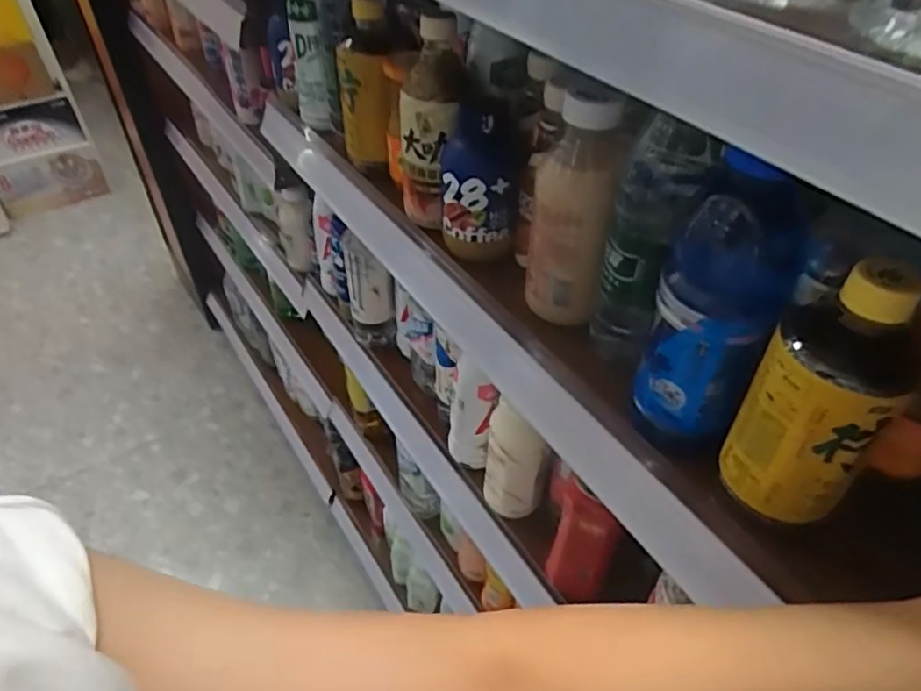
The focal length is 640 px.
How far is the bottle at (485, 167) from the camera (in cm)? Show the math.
Edge pixels: (480, 93), (480, 261)
Real size ~ 14.5 cm
Apparent size = 261 - 93 = 168 px
Depth = focal length * real size / apparent size = 640 * 14.5 / 168 = 55.2 cm
